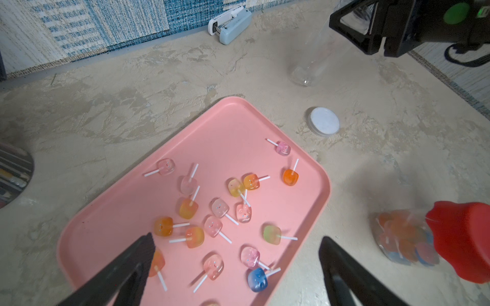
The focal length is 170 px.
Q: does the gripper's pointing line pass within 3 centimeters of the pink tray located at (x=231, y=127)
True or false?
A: True.
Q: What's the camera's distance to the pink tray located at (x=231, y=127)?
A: 28 centimeters.
